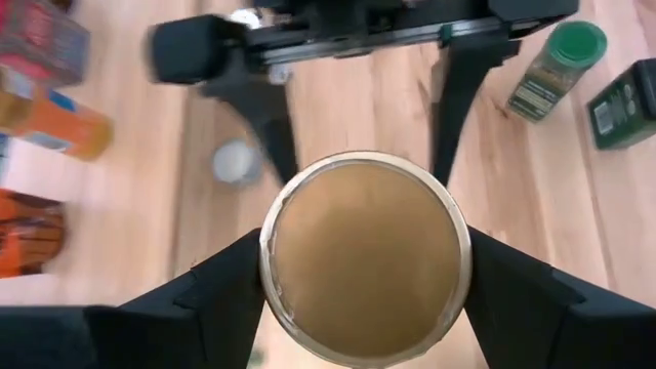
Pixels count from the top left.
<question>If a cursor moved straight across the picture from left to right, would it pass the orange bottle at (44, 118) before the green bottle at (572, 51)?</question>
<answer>yes</answer>
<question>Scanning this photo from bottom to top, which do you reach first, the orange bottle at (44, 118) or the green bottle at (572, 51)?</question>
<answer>the orange bottle</answer>
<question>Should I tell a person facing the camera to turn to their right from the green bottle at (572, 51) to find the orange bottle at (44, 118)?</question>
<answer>yes</answer>
